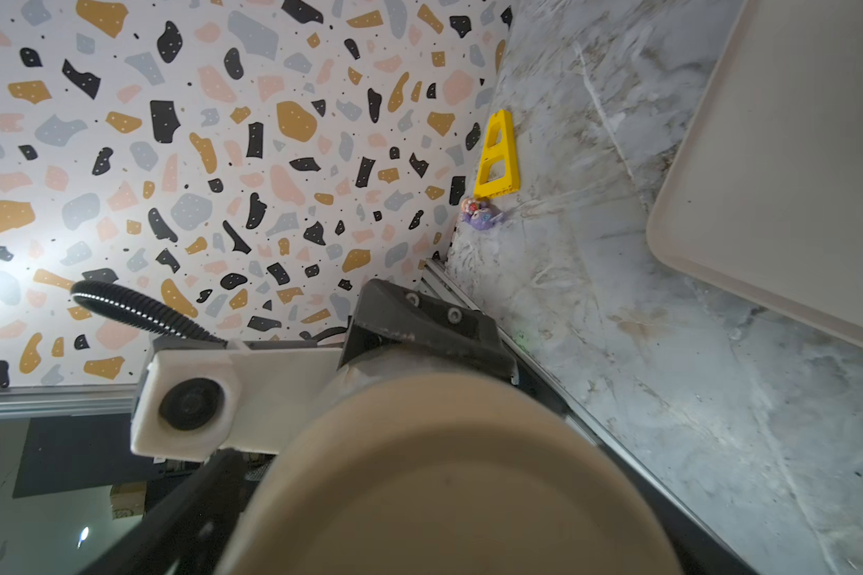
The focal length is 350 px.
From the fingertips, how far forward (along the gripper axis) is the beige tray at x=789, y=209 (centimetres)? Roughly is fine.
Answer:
18 centimetres
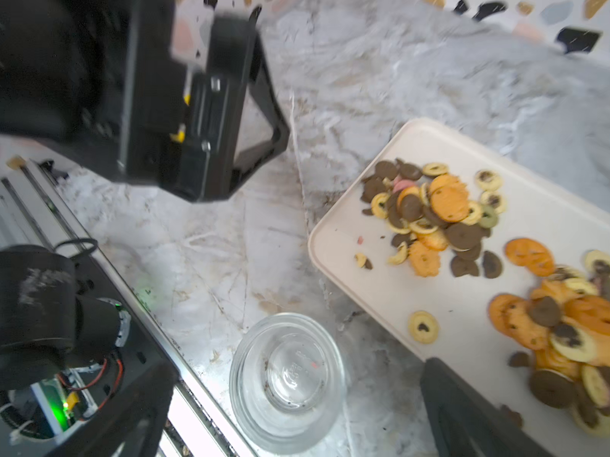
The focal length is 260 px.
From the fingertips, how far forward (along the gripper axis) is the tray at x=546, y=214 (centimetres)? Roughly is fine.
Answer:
23 centimetres
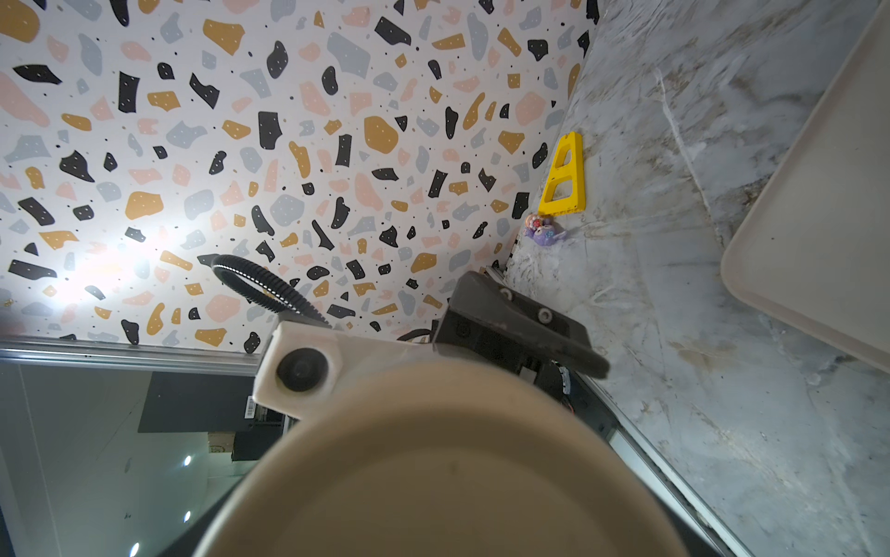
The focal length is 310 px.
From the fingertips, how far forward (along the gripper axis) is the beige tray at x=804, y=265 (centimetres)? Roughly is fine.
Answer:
16 centimetres
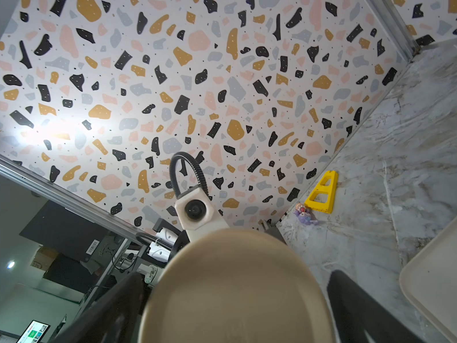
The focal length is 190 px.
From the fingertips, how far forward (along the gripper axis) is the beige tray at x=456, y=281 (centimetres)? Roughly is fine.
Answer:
12 centimetres
